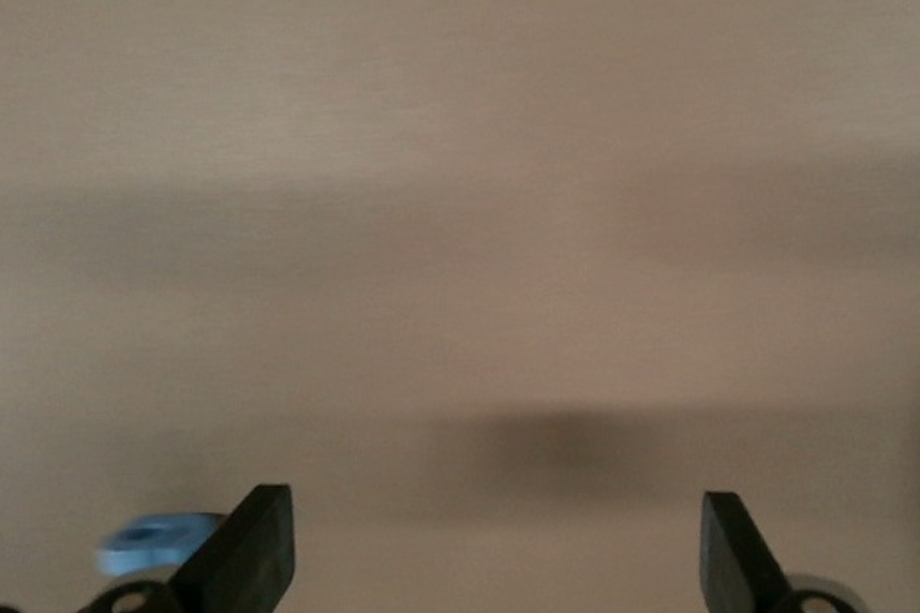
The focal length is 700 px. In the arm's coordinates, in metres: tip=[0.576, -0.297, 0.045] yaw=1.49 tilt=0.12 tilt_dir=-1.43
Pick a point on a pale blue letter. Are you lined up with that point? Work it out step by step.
Pale blue letter: at (151, 545)
Spot straight below the gripper: (528, 441)
Offset right in the picture ≈ -0.116 m
Offset up in the picture ≈ -0.029 m
Picture right, in the arm's axes = (cos(yaw), sin(yaw)) = (cos(1.49), sin(1.49)) = (0.081, 0.997)
Picture up, in the arm's axes = (-sin(yaw), cos(yaw)) = (-0.997, 0.081)
Move = offset right × picture right + offset up × picture up = -0.116 × (0.081, 0.997) + (-0.029) × (-0.997, 0.081) = (0.020, -0.118) m
Goal = tip + move = (0.576, -0.297) + (0.020, -0.118) = (0.596, -0.415) m
Length of the move = √(0.020² + (-0.118)²) = 0.120 m
Lined up (within 0.02 m)? 0.120 ≥ 0.02, so no
